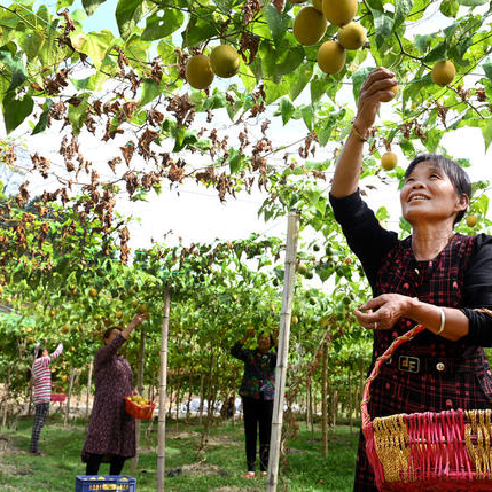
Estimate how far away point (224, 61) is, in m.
1.312
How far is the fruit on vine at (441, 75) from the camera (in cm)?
150.1
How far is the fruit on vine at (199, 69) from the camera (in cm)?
137.8
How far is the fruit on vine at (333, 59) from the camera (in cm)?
125.8
